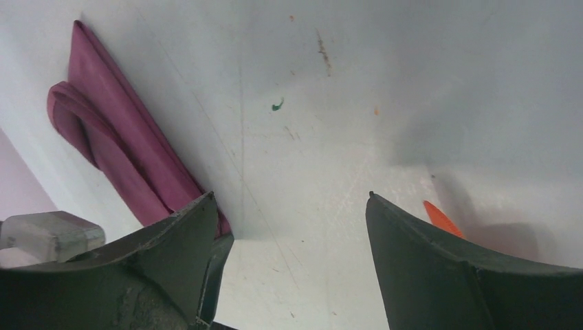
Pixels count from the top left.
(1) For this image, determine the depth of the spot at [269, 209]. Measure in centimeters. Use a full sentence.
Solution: Relative to the camera, the spot at [269, 209] sits at a depth of 23.5 centimeters.
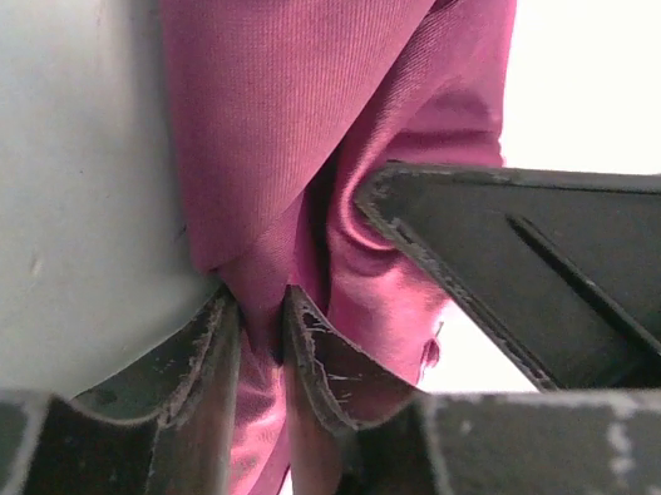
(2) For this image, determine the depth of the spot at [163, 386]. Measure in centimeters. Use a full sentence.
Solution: Relative to the camera, the spot at [163, 386] sits at a depth of 7.5 centimeters.
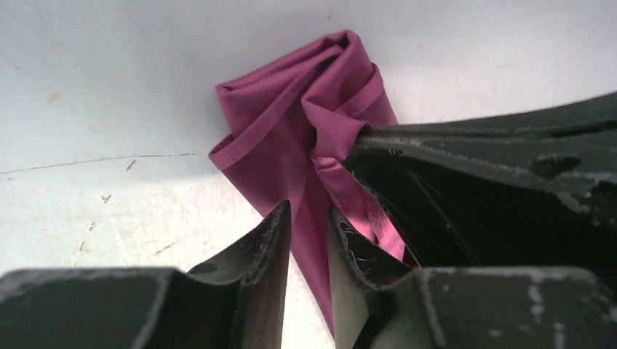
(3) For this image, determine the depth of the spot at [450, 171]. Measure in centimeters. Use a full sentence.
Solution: Relative to the camera, the spot at [450, 171] sits at a depth of 9.3 centimeters.
